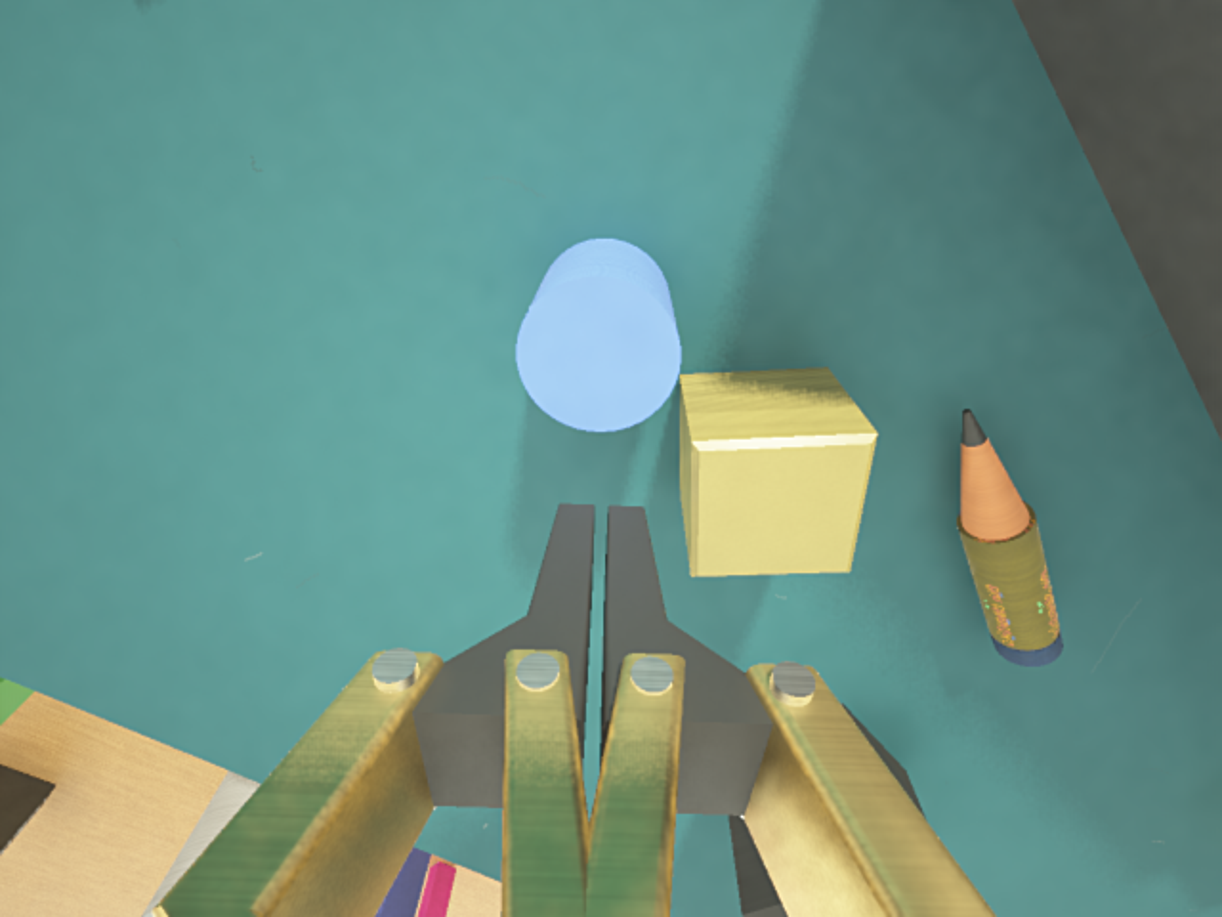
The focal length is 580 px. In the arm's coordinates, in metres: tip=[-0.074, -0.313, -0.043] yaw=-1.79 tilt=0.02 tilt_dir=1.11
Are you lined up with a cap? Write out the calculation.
Cap: pixel (600, 339)
Where the gripper would land: (609, 407)
Gap right in the image ~ -0.001 m
Gap up in the image ~ 0.028 m
Image right, in the arm's axes = (cos(yaw), sin(yaw)) = (cos(-1.79), sin(-1.79)) = (-0.217, -0.976)
Image up, in the arm's axes = (-sin(yaw), cos(yaw)) = (0.976, -0.217)
Move = gap right * image right + gap up * image up = -0.001 * (-0.217, -0.976) + 0.028 * (0.976, -0.217) = (0.028, -0.005) m
Target = tip + move = (-0.074, -0.313) + (0.028, -0.005) = (-0.046, -0.318) m
Distance to move = sqrt(0.028**2 + (-0.005)**2) = 0.028 m
Lined up (within 0.02 m)? 0.028 >= 0.02, so no
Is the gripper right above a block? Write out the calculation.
Block: pixel (772, 470)
Where the gripper would land: (609, 407)
Gap right in the image ~ 0.032 m
Gap up in the image ~ 0.005 m (as if seen from straight overhead; perspective puts the point's pixel below the landing spot)
Image right, in the arm's axes = (cos(yaw), sin(yaw)) = (cos(-1.79), sin(-1.79)) = (-0.217, -0.976)
Image up, in the arm's axes = (-sin(yaw), cos(yaw)) = (0.976, -0.217)
Move = gap right * image right + gap up * image up = 0.032 * (-0.217, -0.976) + 0.005 * (0.976, -0.217) = (-0.002, -0.032) m
Target = tip + move = (-0.074, -0.313) + (-0.002, -0.032) = (-0.076, -0.345) m
Distance to move = sqrt((-0.002)**2 + (-0.032)**2) = 0.032 m
Lined up (within 0.02 m)? 0.032 >= 0.02, so no
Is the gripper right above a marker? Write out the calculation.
Marker: pixel (1005, 556)
Where the gripper would land: (609, 407)
Gap right in the image ~ 0.099 m
Gap up in the image ~ -0.028 m
Image right, in the arm's axes = (cos(yaw), sin(yaw)) = (cos(-1.79), sin(-1.79)) = (-0.217, -0.976)
Image up, in the arm's axes = (-sin(yaw), cos(yaw)) = (0.976, -0.217)
Move = gap right * image right + gap up * image up = 0.099 * (-0.217, -0.976) + (-0.028) * (0.976, -0.217) = (-0.049, -0.091) m
Target = tip + move = (-0.074, -0.313) + (-0.049, -0.091) = (-0.123, -0.404) m
Distance to move = sqrt((-0.049)**2 + (-0.091)**2) = 0.103 m
Lined up (within 0.02 m)? 0.103 >= 0.02, so no
